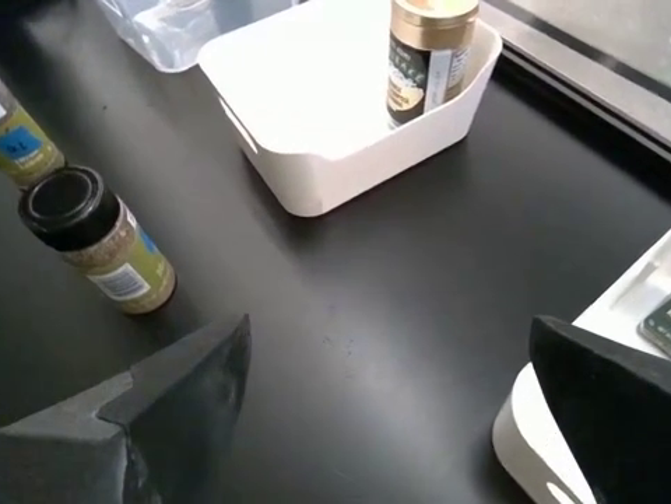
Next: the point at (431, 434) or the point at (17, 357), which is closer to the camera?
The point at (431, 434).

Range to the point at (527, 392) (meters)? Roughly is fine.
~0.19 metres.

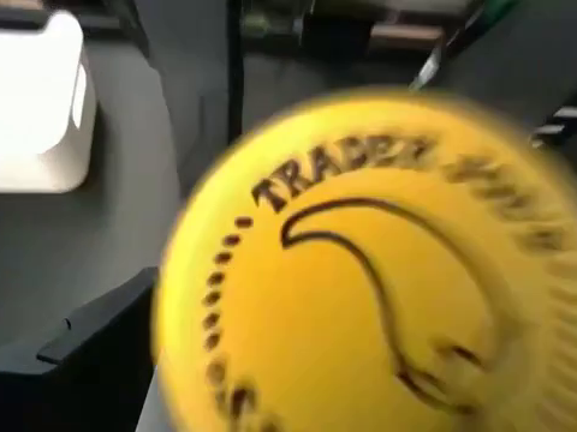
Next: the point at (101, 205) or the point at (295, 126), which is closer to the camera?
The point at (295, 126).

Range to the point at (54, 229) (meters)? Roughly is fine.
~0.33 metres.

